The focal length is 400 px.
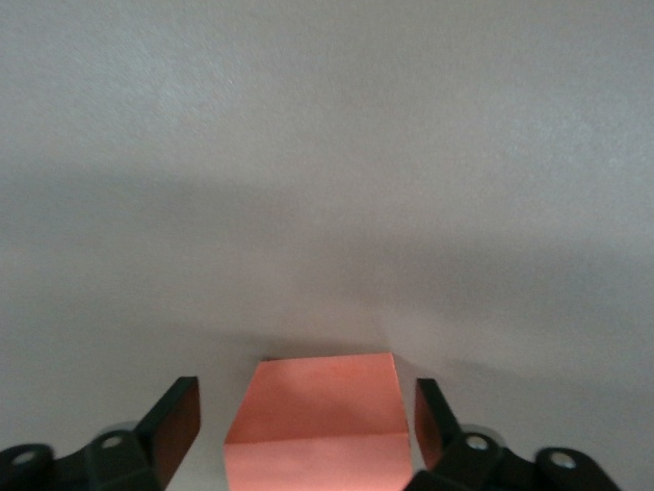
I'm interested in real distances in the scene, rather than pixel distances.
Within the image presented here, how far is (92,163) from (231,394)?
0.124 meters

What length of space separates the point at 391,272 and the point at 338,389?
2.17 inches

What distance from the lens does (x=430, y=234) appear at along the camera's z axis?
17.5 cm

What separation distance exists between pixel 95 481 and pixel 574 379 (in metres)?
0.190

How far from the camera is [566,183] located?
0.547 ft

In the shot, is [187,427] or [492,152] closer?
[187,427]

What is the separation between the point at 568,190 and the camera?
0.167 meters

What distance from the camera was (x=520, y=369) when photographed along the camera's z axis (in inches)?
7.18

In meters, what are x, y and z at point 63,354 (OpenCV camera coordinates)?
(-0.129, 0.053, 0.197)

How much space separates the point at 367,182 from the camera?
0.173 metres

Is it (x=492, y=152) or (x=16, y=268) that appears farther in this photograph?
(x=16, y=268)

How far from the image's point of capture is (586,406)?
0.601 feet

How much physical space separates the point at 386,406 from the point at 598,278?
0.109 m

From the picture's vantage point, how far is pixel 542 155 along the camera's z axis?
0.166 meters

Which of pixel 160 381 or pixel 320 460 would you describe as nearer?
pixel 320 460

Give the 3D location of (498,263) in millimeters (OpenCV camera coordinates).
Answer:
(75, 8, 175)

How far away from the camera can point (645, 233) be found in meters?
0.168

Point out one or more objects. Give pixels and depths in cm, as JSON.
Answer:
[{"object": "orange block", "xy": [317, 424], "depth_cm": 13.9}]
